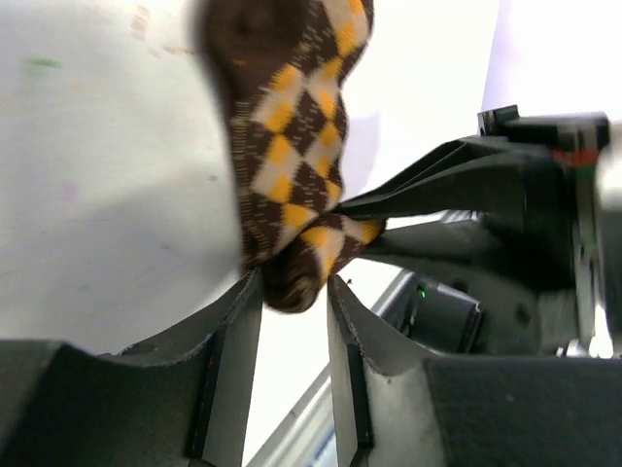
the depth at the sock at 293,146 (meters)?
Estimated at 0.165m.
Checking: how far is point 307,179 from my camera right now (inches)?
Roughly 7.0in from the viewpoint.
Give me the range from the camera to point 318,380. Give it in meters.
Close to 0.279m.
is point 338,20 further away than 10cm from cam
yes
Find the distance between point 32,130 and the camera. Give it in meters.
That's 0.092m.
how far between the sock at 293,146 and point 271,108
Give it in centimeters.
Just about 2.2cm.
